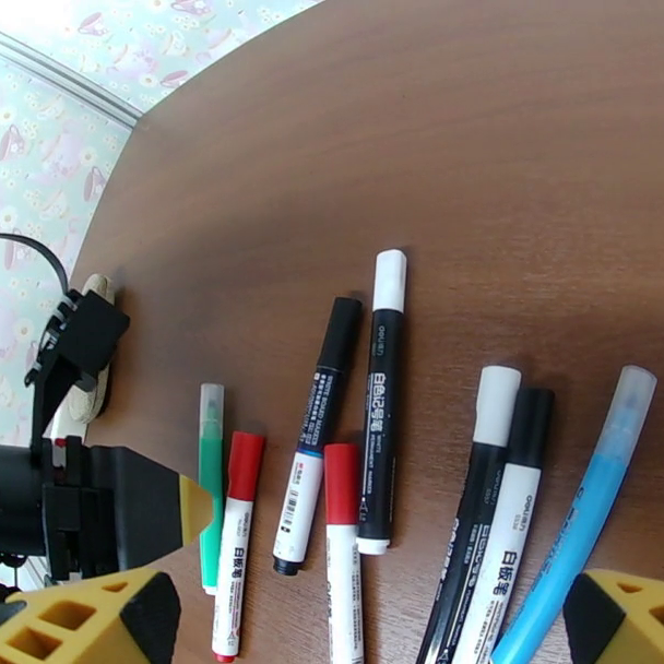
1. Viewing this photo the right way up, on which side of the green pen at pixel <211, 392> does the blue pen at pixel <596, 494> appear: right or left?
right
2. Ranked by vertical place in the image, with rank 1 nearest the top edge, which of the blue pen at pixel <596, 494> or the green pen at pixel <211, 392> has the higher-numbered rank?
the blue pen
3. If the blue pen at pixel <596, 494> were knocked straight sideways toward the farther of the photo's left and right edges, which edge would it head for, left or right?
left
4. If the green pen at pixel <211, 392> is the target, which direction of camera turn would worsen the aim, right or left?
right
